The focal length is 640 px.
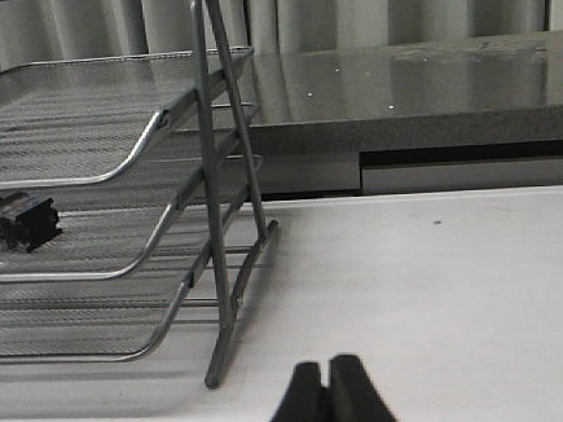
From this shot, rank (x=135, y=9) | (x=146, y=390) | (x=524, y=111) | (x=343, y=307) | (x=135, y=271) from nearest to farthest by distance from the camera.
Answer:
1. (x=135, y=271)
2. (x=146, y=390)
3. (x=343, y=307)
4. (x=524, y=111)
5. (x=135, y=9)

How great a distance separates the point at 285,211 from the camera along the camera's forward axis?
2.417ft

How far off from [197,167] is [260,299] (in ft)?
0.469

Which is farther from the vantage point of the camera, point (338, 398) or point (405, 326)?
point (405, 326)

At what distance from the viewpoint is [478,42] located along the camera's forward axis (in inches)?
44.97

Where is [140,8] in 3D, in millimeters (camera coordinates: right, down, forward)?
(-276, -398, 1299)

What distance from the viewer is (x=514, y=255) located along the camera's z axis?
0.576 m

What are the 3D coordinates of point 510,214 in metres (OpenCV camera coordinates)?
(0.241, 0.003, 0.660)

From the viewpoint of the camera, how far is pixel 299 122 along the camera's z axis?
73.7 cm

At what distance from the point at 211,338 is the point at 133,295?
10.1 cm

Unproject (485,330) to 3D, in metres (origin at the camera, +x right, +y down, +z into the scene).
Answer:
(0.154, 0.090, 0.469)

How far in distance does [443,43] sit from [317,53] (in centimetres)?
23.7

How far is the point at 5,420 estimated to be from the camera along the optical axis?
0.448 m

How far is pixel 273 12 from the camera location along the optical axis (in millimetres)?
1242

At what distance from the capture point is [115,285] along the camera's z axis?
59.4 cm

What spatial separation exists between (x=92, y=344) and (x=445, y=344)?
10.69 inches

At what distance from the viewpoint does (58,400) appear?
0.457m

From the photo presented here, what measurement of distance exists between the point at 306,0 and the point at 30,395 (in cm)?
96.4

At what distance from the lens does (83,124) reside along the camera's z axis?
546 millimetres

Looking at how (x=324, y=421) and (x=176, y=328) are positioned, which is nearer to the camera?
(x=324, y=421)

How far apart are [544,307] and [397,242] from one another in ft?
0.561

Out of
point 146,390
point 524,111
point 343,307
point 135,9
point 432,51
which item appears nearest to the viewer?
point 146,390
